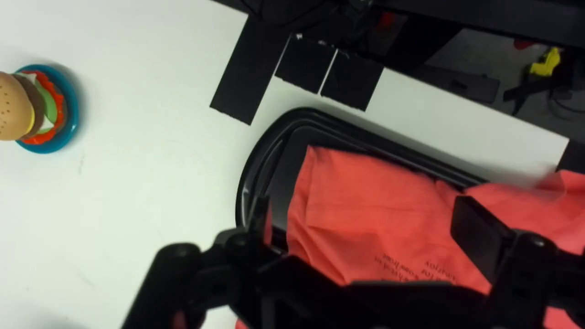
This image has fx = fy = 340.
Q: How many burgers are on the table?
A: There is one burger on the table.
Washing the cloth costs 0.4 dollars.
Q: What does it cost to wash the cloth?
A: Washing the cloth costs 0.4 dollars.
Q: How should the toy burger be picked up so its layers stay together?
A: Grip it gently around the sides and lift it slowly, without squeezing the layers too hard.
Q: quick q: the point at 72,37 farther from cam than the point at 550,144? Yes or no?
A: Yes
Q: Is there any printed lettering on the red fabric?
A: Yes, there are a few lines of small dark lettering on it.
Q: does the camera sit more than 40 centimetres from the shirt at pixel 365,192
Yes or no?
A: No
